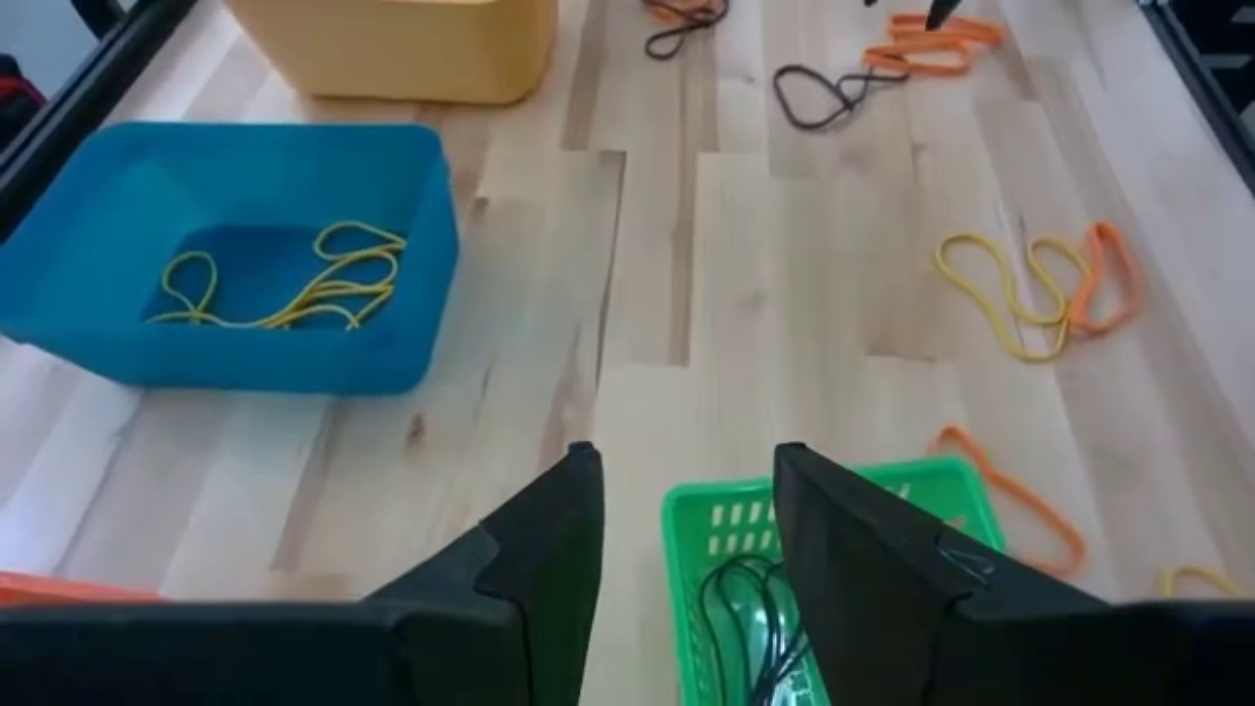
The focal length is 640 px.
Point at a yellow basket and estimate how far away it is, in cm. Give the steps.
Location: (406, 50)
Edge pixels: (263, 51), (548, 51)
Apparent size = 548 - 263 = 285 px
True size ≈ 17.9 cm
Depth = focal length × true size / apparent size = 640 × 17.9 / 285 = 40.2 cm
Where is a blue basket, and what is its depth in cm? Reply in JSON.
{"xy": [167, 187], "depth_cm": 34.7}
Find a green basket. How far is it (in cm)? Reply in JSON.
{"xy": [716, 512], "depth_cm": 23.1}
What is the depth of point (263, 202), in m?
0.356
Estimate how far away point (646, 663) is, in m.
0.246
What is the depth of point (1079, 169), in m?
0.376
